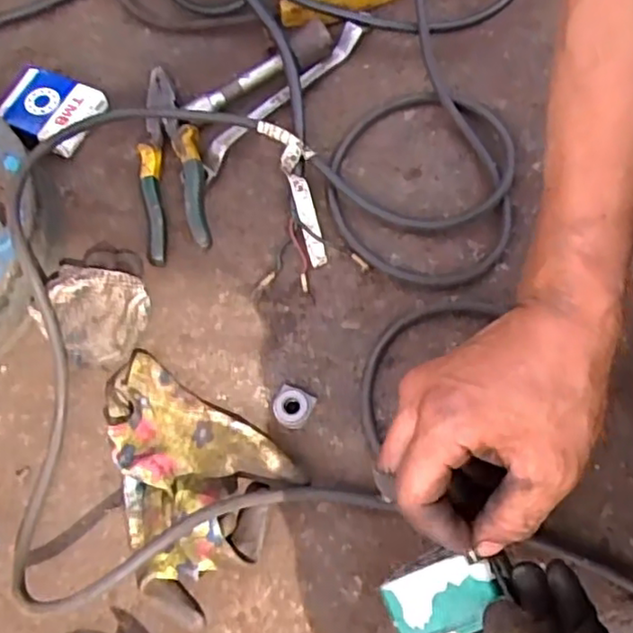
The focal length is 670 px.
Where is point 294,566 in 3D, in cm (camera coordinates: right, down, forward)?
(-1.5, 17.3, 46.2)

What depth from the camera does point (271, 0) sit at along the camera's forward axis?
61.2 centimetres

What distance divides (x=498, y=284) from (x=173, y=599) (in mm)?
330

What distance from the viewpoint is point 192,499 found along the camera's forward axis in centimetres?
45.3

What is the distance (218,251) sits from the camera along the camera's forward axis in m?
0.542

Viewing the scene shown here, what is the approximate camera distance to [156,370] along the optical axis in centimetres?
49.9

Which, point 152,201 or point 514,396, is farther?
point 152,201

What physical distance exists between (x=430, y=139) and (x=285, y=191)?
13.5cm

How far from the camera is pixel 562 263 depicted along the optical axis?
0.328 meters

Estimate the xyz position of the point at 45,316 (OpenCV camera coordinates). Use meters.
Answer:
(-0.191, 0.000, 0.472)

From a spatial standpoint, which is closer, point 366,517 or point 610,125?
point 610,125

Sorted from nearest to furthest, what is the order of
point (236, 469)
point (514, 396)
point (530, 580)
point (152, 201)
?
point (514, 396)
point (530, 580)
point (236, 469)
point (152, 201)

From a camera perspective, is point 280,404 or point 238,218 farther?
point 238,218

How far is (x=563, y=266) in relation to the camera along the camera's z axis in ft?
1.077

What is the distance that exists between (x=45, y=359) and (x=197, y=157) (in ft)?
0.665

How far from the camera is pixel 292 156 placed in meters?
0.542

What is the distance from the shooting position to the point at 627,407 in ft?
1.621

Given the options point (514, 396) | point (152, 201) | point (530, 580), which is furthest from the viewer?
point (152, 201)

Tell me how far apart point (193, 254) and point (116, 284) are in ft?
0.243

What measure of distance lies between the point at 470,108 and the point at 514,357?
0.337 metres

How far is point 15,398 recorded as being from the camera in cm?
51.5

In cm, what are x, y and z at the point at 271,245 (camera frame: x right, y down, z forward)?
(-3.6, -5.8, 54.0)

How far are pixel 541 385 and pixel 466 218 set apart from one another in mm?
251
